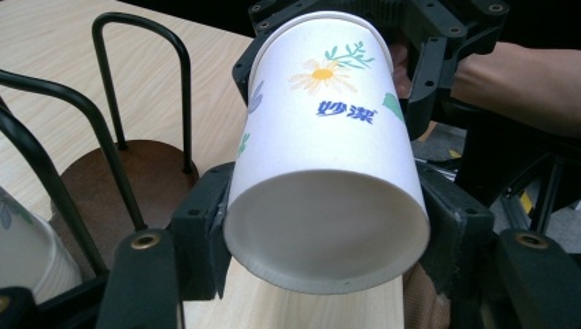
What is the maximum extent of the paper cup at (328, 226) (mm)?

approx. 90 millimetres

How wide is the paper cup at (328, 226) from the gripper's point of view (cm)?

approx. 4.4 centimetres

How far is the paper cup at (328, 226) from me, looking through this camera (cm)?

approx. 6.8 centimetres

